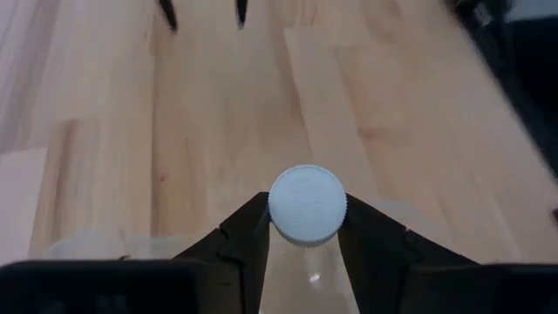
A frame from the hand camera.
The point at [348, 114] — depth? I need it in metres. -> roughly 0.268 m
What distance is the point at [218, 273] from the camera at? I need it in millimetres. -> roughly 47 mm
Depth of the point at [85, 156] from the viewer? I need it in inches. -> roughly 9.7 in
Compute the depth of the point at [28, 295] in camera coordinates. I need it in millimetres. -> roughly 35 mm
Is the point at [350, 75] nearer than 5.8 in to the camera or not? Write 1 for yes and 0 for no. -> 0
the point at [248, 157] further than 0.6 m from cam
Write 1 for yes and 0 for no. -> 0
